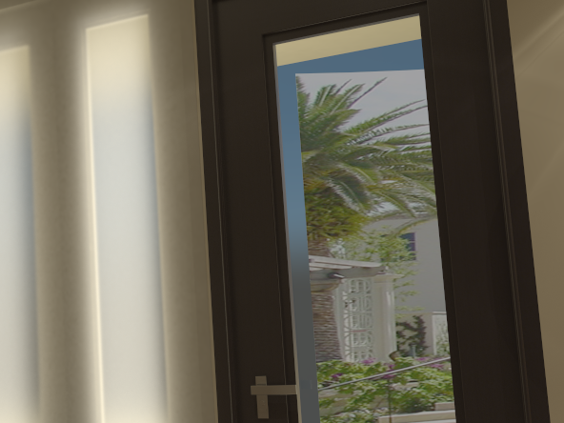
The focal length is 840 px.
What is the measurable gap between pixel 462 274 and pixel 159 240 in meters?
1.00

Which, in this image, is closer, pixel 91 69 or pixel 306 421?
pixel 306 421

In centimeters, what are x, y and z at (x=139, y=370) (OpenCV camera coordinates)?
(-47, 53, 281)

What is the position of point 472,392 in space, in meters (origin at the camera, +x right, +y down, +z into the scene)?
(0.53, 0.51, 2.40)

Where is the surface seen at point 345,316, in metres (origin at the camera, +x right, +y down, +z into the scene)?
(0.19, 0.32, 2.60)

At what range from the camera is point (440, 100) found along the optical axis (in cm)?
249

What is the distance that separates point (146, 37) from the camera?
288 cm

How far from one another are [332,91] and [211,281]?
724 mm

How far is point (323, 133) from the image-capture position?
2.67 metres

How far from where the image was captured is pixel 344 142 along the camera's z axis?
2.64 m

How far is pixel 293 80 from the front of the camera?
2.72m

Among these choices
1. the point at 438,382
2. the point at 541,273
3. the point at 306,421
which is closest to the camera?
the point at 541,273

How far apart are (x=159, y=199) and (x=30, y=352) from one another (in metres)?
0.75

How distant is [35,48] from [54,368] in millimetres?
1163

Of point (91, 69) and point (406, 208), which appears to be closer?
point (406, 208)

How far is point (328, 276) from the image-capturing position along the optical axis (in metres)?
2.63

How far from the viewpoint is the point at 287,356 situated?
8.71 feet

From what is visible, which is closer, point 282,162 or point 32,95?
point 282,162

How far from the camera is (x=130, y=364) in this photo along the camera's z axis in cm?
283

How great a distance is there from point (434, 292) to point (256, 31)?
1.01 metres

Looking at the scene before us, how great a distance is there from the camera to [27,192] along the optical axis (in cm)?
305

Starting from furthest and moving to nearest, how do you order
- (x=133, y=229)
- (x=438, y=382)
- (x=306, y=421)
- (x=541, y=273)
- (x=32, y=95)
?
(x=32, y=95) → (x=133, y=229) → (x=306, y=421) → (x=438, y=382) → (x=541, y=273)

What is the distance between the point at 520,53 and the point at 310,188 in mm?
749
